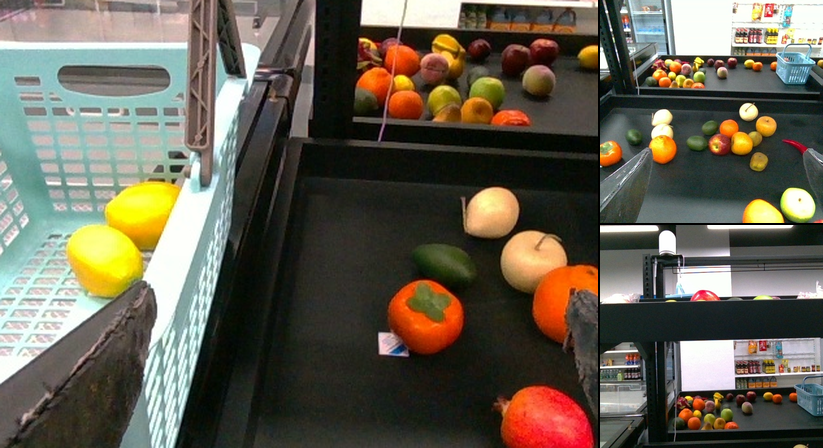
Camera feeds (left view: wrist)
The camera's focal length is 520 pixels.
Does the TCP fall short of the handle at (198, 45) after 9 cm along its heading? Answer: Yes
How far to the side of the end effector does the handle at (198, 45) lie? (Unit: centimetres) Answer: left 6.7
